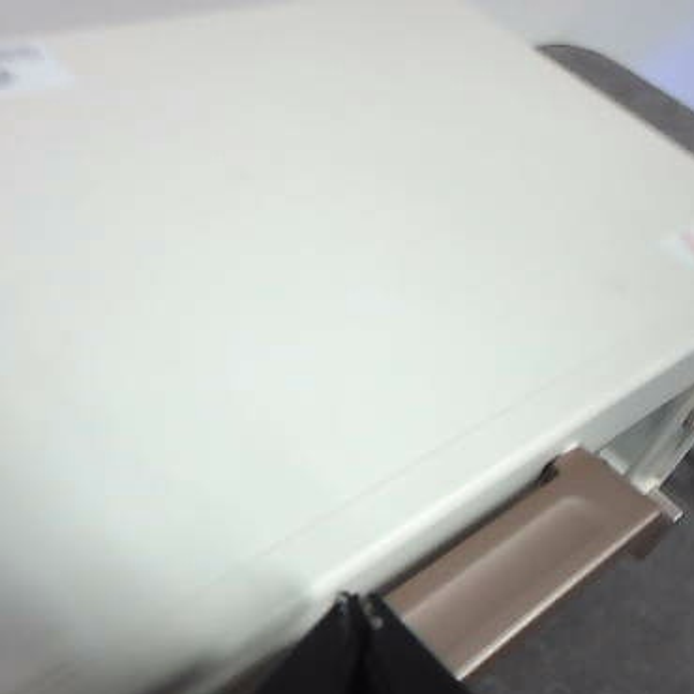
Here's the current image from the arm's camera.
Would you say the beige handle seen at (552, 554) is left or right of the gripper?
It's right for the beige handle seen at (552, 554).
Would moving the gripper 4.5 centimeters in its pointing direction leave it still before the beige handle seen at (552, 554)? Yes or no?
yes
